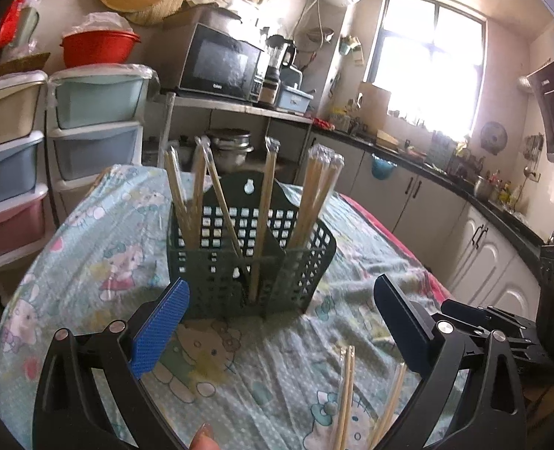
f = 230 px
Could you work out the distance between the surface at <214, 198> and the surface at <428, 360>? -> 240 millimetres
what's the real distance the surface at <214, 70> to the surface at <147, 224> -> 661 millimetres
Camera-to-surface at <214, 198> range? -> 246 millimetres
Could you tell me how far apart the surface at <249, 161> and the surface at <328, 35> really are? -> 1303 millimetres
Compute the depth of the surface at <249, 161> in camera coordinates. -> 1377 millimetres
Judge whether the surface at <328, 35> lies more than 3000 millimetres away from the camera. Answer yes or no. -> no
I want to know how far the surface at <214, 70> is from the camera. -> 687 millimetres
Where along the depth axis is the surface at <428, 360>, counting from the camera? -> 57 millimetres
